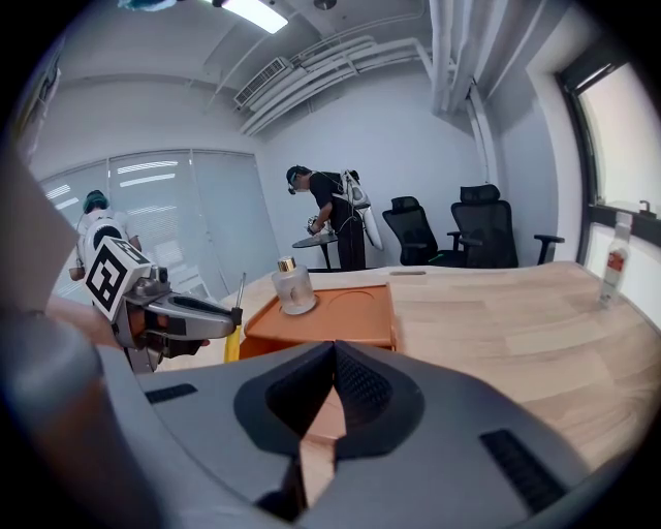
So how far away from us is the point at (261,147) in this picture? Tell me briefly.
The depth of the point at (261,147) is 2.24 m.
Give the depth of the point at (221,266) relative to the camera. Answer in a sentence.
The distance between the camera and the point at (221,266) comes out to 1.87 m.
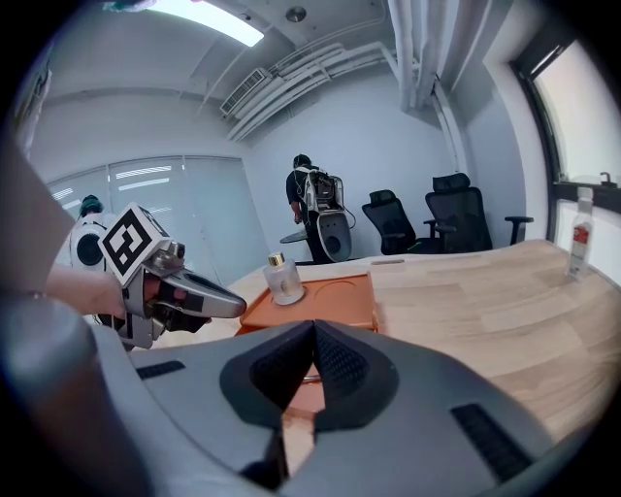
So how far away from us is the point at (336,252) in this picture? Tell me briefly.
The depth of the point at (336,252) is 1.37 m.
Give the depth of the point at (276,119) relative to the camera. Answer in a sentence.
The distance between the camera and the point at (276,119) comes out to 2.05 m.
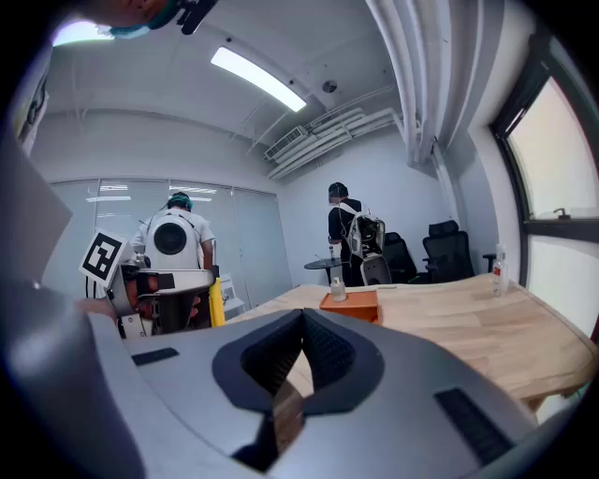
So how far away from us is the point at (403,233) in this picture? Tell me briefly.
The depth of the point at (403,233) is 1.92 m.
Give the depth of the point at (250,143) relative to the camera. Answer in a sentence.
The distance between the camera and the point at (250,143) comes out to 2.75 m.
